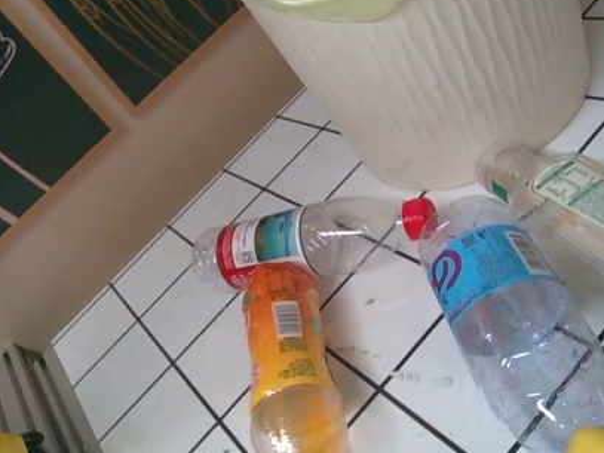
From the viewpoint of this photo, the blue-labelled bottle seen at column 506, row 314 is 32.3 centimeters away.
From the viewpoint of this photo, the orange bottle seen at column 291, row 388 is 37.4 centimeters away.
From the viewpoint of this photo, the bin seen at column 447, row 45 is 40.7 centimeters away.
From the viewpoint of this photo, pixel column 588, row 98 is 49.7 centimeters away.
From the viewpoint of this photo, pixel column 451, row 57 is 41.4 centimeters away.
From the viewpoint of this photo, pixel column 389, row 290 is 46.7 centimeters away.
